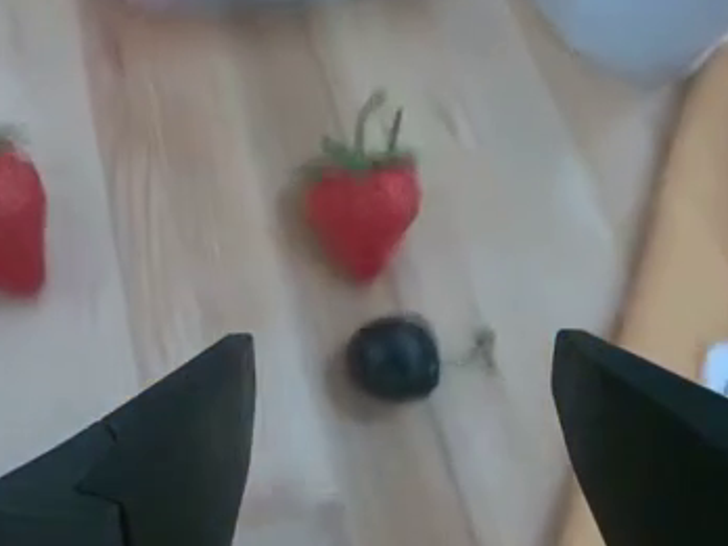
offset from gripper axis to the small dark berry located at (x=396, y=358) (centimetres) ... right by 0.3, down by 3.4
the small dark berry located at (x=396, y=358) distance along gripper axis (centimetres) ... 5.7
